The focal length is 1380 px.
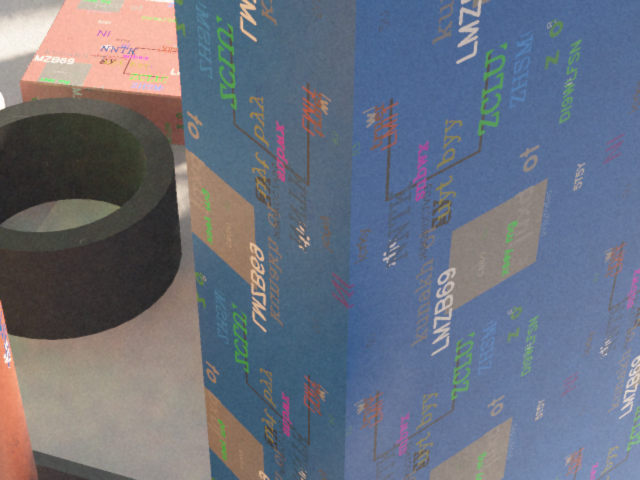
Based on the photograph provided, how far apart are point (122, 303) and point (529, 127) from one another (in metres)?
0.31

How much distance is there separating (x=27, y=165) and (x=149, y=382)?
0.404 feet

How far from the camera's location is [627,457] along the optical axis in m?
0.39

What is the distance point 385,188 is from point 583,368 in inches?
4.57

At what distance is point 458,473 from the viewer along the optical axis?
32.7 centimetres

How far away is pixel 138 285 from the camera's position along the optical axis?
551 millimetres

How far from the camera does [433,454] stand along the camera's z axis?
0.31 meters

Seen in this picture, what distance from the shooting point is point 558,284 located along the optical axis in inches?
12.10

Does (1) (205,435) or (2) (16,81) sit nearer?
(1) (205,435)

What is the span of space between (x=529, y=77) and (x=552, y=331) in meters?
0.08

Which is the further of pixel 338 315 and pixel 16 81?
pixel 16 81

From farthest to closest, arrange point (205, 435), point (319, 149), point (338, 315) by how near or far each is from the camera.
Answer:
point (205, 435) > point (338, 315) > point (319, 149)

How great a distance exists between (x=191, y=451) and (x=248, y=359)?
0.21 metres

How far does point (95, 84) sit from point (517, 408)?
0.36 meters

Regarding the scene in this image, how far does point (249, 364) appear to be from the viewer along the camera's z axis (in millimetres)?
308

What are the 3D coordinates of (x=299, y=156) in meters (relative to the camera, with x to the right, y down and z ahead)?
(-0.004, -0.015, 0.249)

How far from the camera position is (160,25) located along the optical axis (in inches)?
26.30

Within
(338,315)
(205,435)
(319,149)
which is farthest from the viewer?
(205,435)

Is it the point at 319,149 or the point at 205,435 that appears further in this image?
the point at 205,435

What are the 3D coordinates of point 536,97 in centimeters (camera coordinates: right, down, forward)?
(4.1, -2.7, 26.1)

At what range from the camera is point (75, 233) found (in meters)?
0.53

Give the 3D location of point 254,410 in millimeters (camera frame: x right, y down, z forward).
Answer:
(-15, 39, 317)

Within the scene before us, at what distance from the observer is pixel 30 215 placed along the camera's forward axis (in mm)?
608
